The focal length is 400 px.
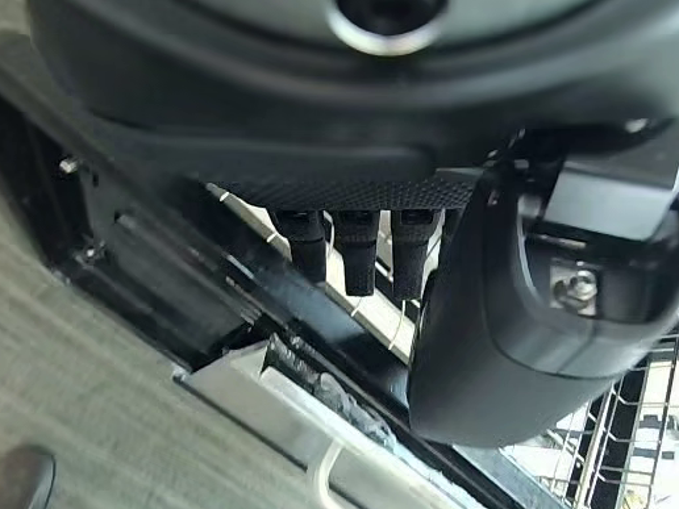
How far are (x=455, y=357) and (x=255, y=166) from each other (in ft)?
0.153

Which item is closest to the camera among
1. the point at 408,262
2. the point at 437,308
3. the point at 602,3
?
the point at 602,3

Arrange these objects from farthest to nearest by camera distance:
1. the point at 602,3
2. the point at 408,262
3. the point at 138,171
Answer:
the point at 408,262 → the point at 138,171 → the point at 602,3

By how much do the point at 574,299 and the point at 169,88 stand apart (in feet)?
0.196

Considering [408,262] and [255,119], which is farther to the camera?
[408,262]

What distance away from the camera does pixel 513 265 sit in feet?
0.174

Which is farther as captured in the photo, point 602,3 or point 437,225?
point 437,225

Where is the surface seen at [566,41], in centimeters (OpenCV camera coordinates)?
(2.5, -2.3, 4.2)

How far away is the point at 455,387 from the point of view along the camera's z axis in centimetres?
7.2

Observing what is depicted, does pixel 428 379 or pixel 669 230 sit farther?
pixel 428 379

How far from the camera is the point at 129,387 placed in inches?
24.79

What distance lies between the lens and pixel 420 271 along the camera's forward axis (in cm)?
16.9

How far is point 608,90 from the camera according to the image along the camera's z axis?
4.4 centimetres

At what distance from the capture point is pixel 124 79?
5.5 centimetres

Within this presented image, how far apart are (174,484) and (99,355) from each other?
22.6 cm

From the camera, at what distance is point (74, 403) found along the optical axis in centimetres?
60.1

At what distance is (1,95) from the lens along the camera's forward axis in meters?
0.134

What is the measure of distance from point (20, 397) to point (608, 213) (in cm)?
73.8

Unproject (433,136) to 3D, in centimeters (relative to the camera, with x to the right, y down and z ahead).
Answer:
(1.3, -1.6, 5.4)

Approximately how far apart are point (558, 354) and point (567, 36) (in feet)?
0.131

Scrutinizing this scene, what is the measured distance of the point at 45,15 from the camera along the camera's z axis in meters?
0.050

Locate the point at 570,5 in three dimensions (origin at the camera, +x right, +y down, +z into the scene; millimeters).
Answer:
(24, -26, 40)

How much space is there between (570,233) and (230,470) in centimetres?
72.9
